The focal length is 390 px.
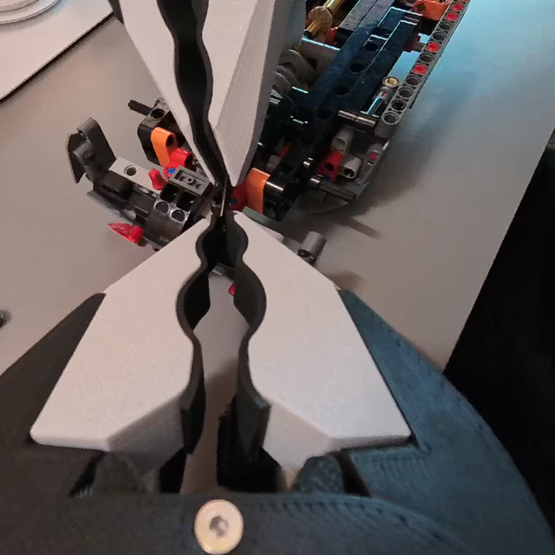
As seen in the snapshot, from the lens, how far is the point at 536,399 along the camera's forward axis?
0.856ft

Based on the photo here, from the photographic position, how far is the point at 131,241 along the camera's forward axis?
6.93 inches

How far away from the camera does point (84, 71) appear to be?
247 mm

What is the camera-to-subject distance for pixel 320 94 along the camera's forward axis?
171 millimetres

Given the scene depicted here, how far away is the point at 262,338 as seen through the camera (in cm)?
8.3

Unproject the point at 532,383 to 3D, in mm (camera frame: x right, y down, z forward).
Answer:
(151, 63, 265)

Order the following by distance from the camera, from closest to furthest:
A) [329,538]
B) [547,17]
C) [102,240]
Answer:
[329,538] → [102,240] → [547,17]

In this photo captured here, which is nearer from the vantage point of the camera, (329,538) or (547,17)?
(329,538)

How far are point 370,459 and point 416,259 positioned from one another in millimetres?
151

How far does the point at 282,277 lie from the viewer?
0.101m

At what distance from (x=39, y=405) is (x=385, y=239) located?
0.175 metres

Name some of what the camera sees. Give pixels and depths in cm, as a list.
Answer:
- lego chassis (351, 74): 17.8 cm

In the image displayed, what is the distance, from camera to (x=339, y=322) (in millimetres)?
89

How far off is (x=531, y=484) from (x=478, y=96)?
0.229m

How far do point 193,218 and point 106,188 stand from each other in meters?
0.046

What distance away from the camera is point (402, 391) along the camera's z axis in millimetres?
76

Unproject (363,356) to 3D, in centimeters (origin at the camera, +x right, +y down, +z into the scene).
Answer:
(1.6, 1.5, 8.2)
